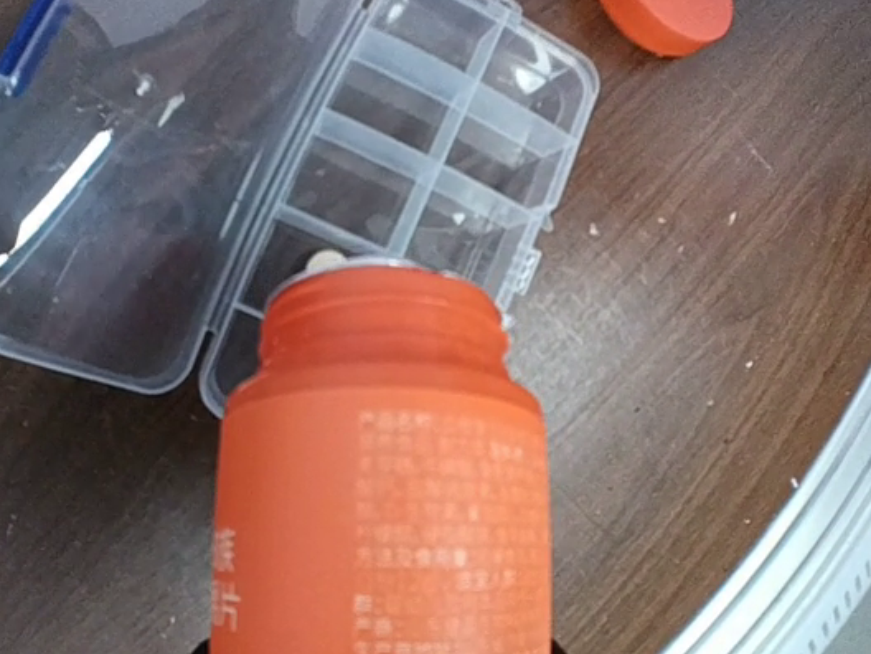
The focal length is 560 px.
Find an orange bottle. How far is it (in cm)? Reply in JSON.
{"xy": [383, 530], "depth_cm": 6.4}
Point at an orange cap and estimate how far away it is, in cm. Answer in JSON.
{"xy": [673, 12], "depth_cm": 13.3}
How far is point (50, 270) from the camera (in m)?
0.13
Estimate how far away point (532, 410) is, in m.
0.08
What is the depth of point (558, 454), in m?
0.17
